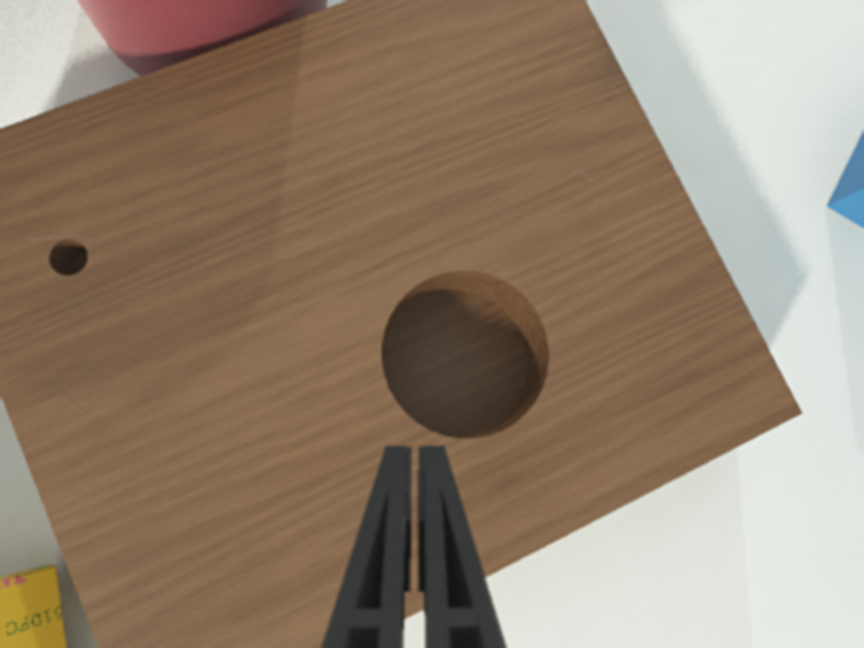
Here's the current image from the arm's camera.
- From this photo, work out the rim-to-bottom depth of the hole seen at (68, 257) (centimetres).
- 1.2 cm
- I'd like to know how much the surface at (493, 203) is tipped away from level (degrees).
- 0 deg
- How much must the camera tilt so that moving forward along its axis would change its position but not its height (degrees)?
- 80 deg
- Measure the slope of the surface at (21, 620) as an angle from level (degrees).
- 36 deg
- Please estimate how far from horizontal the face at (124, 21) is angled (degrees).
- 90 deg
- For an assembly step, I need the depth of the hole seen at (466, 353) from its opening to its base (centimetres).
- 2.6 cm
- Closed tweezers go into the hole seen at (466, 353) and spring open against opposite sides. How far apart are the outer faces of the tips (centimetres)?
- 4.5 cm
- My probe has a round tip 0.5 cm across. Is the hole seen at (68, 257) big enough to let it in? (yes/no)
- yes
